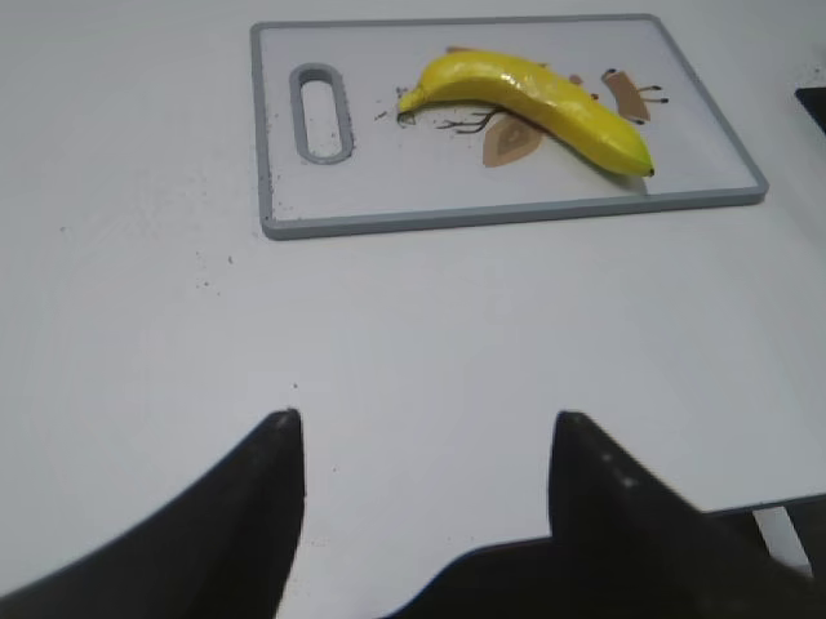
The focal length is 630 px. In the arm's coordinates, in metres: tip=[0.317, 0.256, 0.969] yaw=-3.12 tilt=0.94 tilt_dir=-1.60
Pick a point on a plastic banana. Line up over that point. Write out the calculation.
Plastic banana: at (511, 83)
Going straight down, the gripper lands at: (388, 611)
Offset right in the picture ≈ 0.077 m
Offset up in the picture ≈ 0.343 m
Picture right, in the arm's axes = (cos(yaw), sin(yaw)) = (cos(-3.12), sin(-3.12)) = (-1.000, -0.022)
Picture up, in the arm's axes = (-sin(yaw), cos(yaw)) = (0.022, -1.000)
Move = offset right · picture right + offset up · picture up = 0.077 · (-1.000, -0.022) + 0.343 · (0.022, -1.000) = (-0.069, -0.345) m
Target = tip + move = (0.317, 0.256) + (-0.069, -0.345) = (0.248, -0.089) m
Distance to move = √((-0.069)² + (-0.345)²) = 0.352 m
Lined up before the move (within 0.02 m)? 0.352 ≥ 0.02, so no
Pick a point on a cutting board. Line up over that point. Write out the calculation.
Cutting board: at (345, 168)
Going straight down, the gripper lands at: (388, 611)
Offset right in the picture ≈ -0.040 m
Offset up in the picture ≈ 0.281 m
Picture right, in the arm's axes = (cos(yaw), sin(yaw)) = (cos(-3.12), sin(-3.12)) = (-1.000, -0.022)
Picture up, in the arm's axes = (-sin(yaw), cos(yaw)) = (0.022, -1.000)
Move = offset right · picture right + offset up · picture up = -0.040 · (-1.000, -0.022) + 0.281 · (0.022, -1.000) = (0.046, -0.280) m
Target = tip + move = (0.317, 0.256) + (0.046, -0.280) = (0.363, -0.024) m
Distance to move = √(0.046² + (-0.280)²) = 0.284 m
Lined up before the move (within 0.02 m)? 0.284 ≥ 0.02, so no
